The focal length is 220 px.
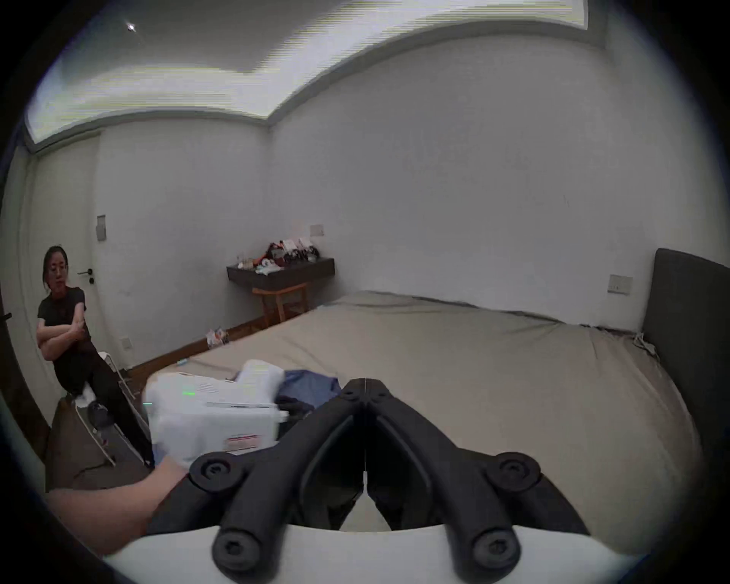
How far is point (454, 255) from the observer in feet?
3.890

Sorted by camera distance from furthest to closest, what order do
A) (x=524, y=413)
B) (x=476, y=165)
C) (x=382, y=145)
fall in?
(x=382, y=145) → (x=476, y=165) → (x=524, y=413)

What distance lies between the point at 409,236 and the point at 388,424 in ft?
4.420

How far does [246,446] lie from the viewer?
0.505 ft

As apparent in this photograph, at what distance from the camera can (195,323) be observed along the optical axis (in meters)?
1.642

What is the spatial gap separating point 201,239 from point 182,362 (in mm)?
1435

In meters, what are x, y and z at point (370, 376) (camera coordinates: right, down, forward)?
(0.017, 0.270, 0.659)

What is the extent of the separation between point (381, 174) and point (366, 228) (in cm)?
39.7

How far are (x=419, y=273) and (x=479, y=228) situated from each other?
47.2 cm

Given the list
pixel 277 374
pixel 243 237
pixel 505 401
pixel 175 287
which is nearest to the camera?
pixel 277 374

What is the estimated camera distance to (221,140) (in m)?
1.522

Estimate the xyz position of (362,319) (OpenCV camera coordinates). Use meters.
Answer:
(-0.013, 0.138, 1.113)

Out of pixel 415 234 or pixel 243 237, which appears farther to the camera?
pixel 243 237

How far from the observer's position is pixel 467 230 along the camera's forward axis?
1098 millimetres

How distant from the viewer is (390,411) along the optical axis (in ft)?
0.259

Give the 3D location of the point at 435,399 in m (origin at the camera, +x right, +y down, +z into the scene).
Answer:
(0.198, 0.298, 0.538)

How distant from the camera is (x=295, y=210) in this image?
1.915 m

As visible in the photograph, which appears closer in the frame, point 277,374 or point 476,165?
point 277,374

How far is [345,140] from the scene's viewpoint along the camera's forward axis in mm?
1398

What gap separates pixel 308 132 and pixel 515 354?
220.4 centimetres

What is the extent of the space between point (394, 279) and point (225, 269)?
5.300 feet

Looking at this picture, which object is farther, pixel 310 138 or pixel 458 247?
pixel 310 138

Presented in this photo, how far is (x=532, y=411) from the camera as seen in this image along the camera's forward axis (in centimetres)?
40.7
